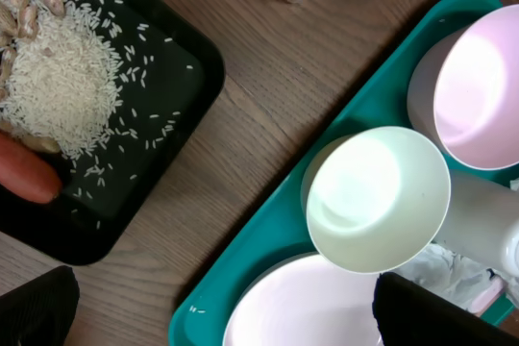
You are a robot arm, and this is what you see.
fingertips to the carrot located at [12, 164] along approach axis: 12.7 centimetres
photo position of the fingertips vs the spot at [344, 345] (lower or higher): higher
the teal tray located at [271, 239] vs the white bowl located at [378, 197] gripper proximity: the teal tray
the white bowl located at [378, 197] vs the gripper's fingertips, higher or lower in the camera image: higher
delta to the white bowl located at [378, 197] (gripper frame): right 13.9 centimetres, down 7.3 centimetres, forward 17.6 centimetres
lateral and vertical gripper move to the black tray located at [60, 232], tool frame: left 13.3 centimetres, down 7.9 centimetres
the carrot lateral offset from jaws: left 15.0 centimetres
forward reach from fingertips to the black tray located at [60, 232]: 13.1 centimetres
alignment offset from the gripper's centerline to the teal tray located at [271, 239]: right 4.1 centimetres, down 10.9 centimetres
